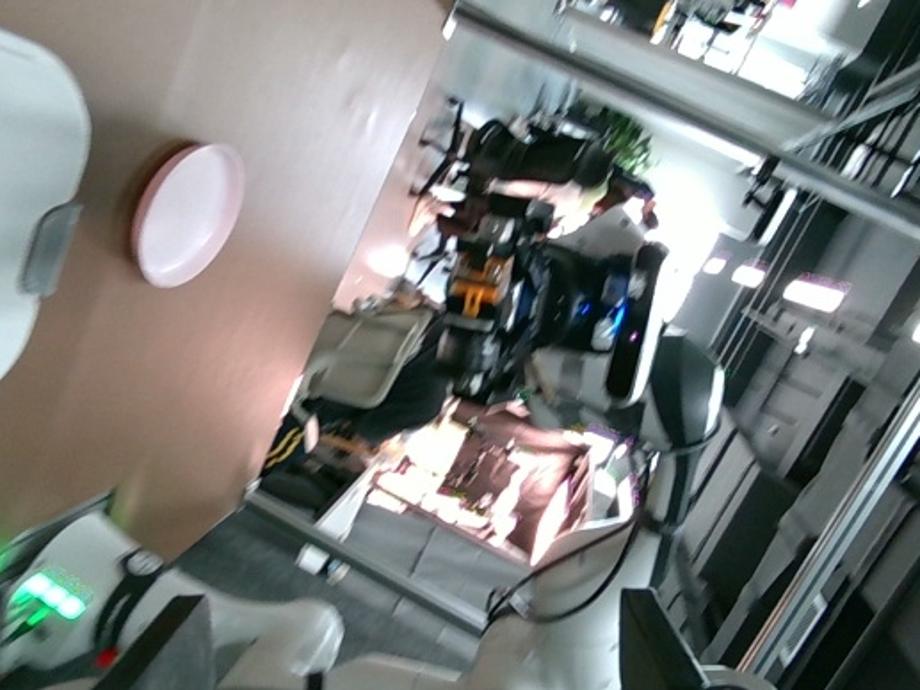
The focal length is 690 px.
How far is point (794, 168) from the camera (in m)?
1.304
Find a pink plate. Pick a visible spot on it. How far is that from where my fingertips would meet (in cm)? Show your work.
Where the fingertips would meet: at (420, 605), depth ≈ 16.4 cm
Pink plate: at (185, 214), depth ≈ 85.5 cm
Ahead = object depth - fingertip depth = 85.5 - 16.4 = 69.1 cm
Right of the fingertips ≈ -33.5 cm
Down from the fingertips ≈ -22.5 cm
Total distance = √(ahead² + right² + down²) = √(69.1² + (-33.5)² + (-22.5)²) = 80.0 cm
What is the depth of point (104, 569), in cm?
90.0
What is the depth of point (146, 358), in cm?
93.7
